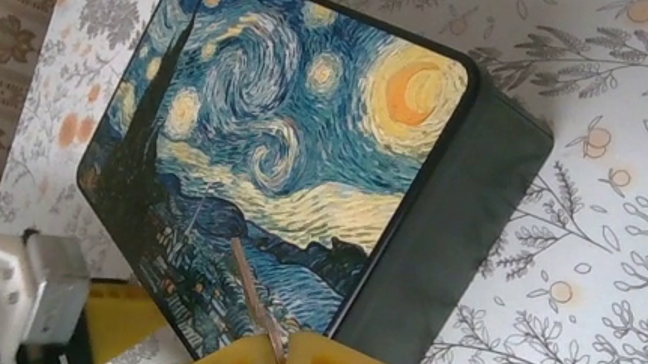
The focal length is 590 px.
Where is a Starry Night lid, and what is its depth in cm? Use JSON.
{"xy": [275, 119], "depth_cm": 28.0}
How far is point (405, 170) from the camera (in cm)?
22.4
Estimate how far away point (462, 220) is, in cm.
24.5
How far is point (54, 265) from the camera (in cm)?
27.6
